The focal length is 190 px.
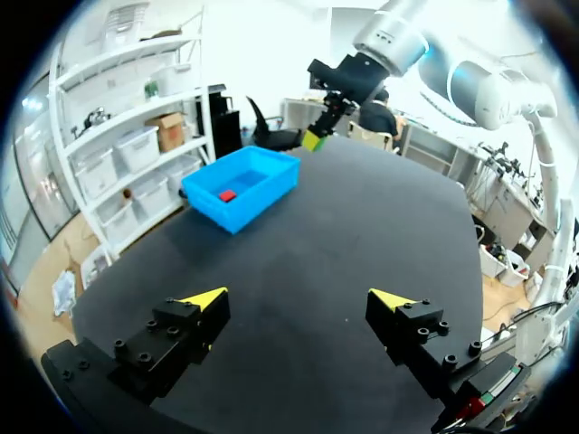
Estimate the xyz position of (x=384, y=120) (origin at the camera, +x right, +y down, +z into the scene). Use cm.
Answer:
(87.8, -102.5, 160.7)

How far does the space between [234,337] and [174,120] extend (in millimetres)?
1388

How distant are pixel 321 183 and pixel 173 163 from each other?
1.483 m

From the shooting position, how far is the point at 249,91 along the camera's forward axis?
1938 mm

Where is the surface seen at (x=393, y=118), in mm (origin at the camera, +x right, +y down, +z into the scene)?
(1021, -1089, 1629)

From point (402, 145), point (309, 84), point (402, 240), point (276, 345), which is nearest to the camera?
point (276, 345)

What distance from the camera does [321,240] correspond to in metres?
0.344

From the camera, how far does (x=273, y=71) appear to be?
6.721 feet

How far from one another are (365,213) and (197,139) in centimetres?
138.2

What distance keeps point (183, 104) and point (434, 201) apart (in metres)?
1.993

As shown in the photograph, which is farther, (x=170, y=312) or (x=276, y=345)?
(x=276, y=345)

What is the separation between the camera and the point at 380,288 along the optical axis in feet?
0.894

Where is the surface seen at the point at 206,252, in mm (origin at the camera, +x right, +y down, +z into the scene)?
(-160, 55, 306)

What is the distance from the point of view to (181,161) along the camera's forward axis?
1.406m

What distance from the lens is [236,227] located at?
34.3cm

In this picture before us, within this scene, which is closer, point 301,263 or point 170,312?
point 170,312

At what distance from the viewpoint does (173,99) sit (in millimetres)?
912

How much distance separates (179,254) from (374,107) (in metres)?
2.104

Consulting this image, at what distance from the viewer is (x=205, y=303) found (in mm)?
82

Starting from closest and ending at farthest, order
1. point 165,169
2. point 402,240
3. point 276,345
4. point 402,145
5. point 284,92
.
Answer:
point 276,345
point 402,240
point 165,169
point 402,145
point 284,92

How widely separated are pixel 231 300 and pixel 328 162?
51.6 centimetres

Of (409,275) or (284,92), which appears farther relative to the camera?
(284,92)

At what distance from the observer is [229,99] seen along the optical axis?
1544 millimetres
